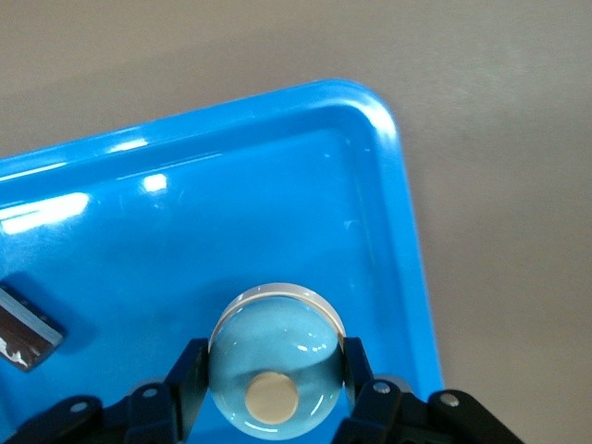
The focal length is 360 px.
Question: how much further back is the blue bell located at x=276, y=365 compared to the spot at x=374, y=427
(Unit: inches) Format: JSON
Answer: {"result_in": 1.8}

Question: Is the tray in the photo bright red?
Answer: No, it's blue.

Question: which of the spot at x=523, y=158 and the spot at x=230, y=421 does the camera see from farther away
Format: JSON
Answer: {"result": "spot at x=523, y=158"}

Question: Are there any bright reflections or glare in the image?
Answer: Yes, bright glare on the shiny surface.

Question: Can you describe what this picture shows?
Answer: A black gripper is positioned around a rounded, light blue object with a pale rim and a beige circle, over a glossy blue tray that also holds a dark brown item at the left edge, on a plain greyish-brown surface.

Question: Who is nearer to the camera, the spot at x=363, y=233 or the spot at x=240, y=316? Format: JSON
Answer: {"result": "spot at x=240, y=316"}

